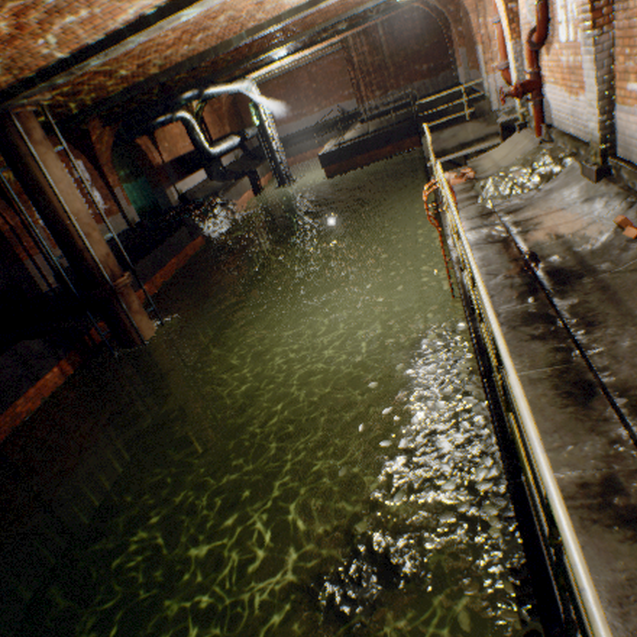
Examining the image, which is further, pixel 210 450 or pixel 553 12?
pixel 210 450

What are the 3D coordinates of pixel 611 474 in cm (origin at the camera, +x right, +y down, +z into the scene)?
(196, 105, 313)

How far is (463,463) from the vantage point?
378 inches

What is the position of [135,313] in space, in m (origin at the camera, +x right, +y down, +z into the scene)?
(-4.76, -0.10, 11.82)

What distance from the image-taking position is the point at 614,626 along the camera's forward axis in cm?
236

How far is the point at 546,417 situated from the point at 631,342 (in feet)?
3.43

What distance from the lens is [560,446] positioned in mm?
3460

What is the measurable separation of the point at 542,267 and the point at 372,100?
71.3ft

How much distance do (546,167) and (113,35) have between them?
7.13m

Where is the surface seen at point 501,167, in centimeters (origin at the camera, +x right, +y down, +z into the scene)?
(363, -298, 963)

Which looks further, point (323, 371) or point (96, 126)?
point (96, 126)

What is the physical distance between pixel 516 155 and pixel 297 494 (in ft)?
29.5

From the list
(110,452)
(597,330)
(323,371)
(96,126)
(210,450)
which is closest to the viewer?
(597,330)

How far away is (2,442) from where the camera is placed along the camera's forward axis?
9.54m

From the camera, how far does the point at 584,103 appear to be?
7383 millimetres

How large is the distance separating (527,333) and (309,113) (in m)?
33.6

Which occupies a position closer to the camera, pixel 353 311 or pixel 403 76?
pixel 353 311

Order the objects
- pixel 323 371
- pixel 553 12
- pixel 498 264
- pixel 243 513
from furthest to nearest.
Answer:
pixel 323 371 > pixel 243 513 > pixel 553 12 > pixel 498 264

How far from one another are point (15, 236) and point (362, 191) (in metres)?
16.3

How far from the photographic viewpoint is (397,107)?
2467 centimetres

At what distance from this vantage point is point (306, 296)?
22.4 m

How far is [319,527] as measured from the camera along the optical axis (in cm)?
1010

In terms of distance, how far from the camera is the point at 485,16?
45.3 feet
